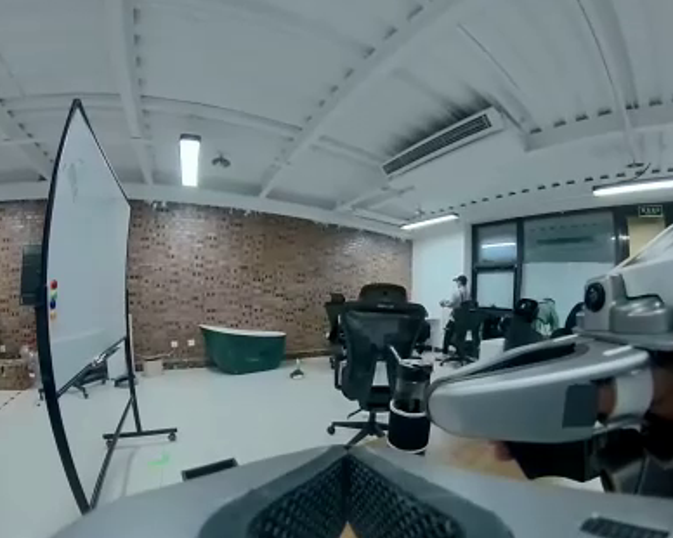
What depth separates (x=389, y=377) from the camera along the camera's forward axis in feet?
4.872

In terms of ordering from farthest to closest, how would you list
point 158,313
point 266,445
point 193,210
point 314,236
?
1. point 314,236
2. point 193,210
3. point 158,313
4. point 266,445

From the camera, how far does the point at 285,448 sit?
1.601 meters

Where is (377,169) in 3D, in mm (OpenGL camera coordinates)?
(566, 1429, -3708)

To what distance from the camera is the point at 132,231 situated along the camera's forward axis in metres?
3.313

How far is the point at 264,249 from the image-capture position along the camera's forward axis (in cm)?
431.0

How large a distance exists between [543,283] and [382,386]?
13.298ft

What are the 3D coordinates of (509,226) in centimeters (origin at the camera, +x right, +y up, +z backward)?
(322.7, 91.3, -449.0)

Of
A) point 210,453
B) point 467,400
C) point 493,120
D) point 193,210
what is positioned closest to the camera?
point 467,400

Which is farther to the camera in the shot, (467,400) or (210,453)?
(210,453)

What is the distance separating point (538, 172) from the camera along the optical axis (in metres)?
3.170

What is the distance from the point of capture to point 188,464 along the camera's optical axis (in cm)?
129.9

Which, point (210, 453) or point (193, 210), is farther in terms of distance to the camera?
point (193, 210)

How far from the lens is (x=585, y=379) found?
2.78 inches

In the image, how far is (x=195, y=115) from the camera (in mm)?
2450

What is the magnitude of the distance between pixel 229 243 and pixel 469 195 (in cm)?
407.1

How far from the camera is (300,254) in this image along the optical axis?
15.176 feet

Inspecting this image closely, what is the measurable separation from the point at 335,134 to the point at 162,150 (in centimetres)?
216.8

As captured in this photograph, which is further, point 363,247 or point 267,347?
point 363,247

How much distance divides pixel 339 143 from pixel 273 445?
3.223m

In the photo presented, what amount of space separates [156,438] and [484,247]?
18.875ft

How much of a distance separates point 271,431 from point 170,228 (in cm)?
326.7

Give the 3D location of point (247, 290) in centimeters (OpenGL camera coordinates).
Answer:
(-142.8, -31.9, -408.6)
